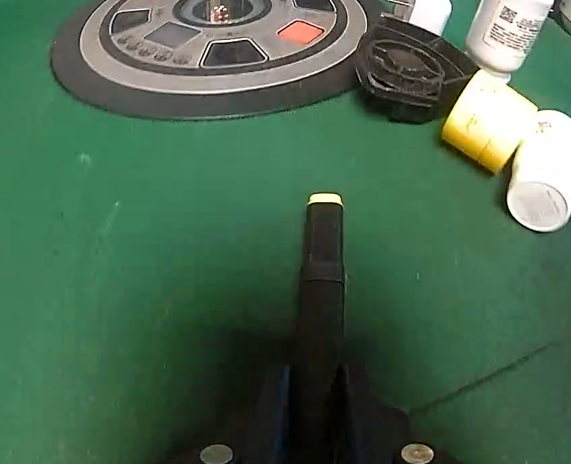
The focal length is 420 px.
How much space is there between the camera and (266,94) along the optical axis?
199 mm

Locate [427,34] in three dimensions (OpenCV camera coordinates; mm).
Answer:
(74, -109, 199)

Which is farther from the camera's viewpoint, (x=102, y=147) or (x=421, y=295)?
(x=102, y=147)

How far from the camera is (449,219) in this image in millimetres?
165

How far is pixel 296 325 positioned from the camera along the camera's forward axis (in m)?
0.134

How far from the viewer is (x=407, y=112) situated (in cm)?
18.8

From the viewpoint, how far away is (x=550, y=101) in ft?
0.740

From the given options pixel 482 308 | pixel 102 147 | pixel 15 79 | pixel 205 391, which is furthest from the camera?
pixel 15 79

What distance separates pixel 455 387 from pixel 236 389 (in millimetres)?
74

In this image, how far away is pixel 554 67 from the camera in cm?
25.4

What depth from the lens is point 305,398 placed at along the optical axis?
113mm

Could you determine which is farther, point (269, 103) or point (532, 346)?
point (269, 103)

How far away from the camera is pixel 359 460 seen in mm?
74

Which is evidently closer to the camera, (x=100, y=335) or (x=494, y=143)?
(x=100, y=335)

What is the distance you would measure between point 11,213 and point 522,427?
222 millimetres

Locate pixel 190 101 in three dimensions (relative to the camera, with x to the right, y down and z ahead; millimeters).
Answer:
(-47, -64, 193)

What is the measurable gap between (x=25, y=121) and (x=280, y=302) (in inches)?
6.62

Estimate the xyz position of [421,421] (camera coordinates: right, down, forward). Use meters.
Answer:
(0.044, 0.061, 0.120)

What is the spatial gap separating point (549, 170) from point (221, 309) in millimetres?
141

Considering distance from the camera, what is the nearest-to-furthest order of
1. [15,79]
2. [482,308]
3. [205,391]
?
[205,391], [482,308], [15,79]

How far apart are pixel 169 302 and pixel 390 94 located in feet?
0.410

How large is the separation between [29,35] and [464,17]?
32.8 centimetres

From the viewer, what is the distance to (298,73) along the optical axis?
21.0 centimetres
